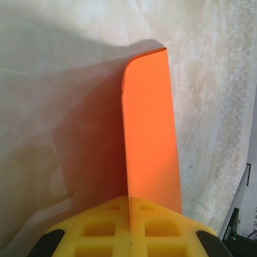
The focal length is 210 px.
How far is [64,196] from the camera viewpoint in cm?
8.0

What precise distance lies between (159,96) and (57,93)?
0.217 feet

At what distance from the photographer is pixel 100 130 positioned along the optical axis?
0.299 ft

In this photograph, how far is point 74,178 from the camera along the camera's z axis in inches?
3.26

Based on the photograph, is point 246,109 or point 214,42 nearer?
point 214,42

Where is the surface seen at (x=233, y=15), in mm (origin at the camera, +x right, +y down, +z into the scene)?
(122, -131, 246)

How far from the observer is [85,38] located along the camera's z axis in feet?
0.254

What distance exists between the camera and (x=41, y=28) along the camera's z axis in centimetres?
6.4

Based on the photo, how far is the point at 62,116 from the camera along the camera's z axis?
0.074 meters

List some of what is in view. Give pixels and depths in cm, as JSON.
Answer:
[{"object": "table", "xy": [40, 107], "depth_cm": 6.7}, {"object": "paper", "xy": [151, 134], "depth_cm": 12.1}]

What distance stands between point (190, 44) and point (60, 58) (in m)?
0.117

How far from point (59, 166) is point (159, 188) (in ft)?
0.260

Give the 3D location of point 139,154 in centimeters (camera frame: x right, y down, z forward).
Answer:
(0.6, 1.4, 11.3)

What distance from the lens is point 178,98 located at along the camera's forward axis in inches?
5.99

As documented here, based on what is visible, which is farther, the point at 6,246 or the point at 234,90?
the point at 234,90

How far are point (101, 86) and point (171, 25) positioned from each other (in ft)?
0.235

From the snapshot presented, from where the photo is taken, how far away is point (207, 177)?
9.98 inches

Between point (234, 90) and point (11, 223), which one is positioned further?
point (234, 90)
